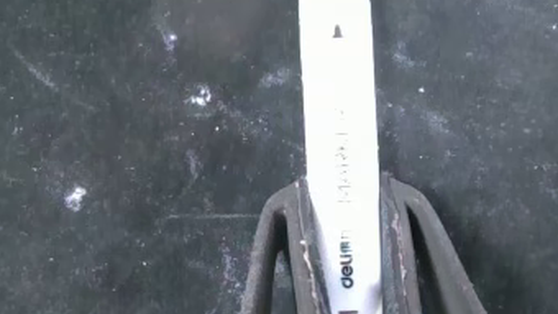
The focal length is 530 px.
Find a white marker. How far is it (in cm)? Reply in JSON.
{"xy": [335, 120], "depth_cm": 10.8}
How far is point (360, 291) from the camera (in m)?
0.105
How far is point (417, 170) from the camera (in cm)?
12.6
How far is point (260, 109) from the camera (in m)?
0.126
